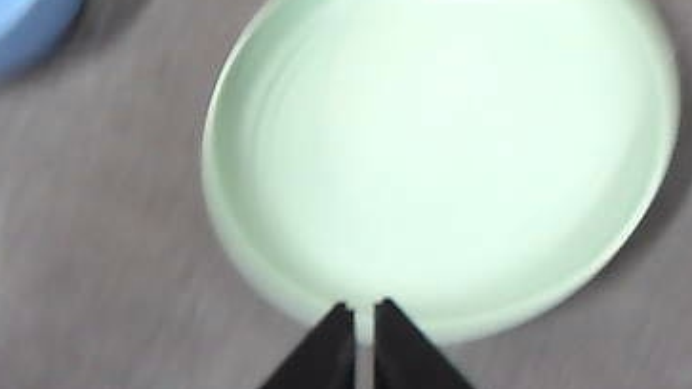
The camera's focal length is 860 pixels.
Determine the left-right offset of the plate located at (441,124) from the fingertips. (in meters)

Right 0.036 m.

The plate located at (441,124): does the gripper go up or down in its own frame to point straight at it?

Down.

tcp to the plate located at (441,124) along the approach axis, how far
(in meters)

About 0.251 m.

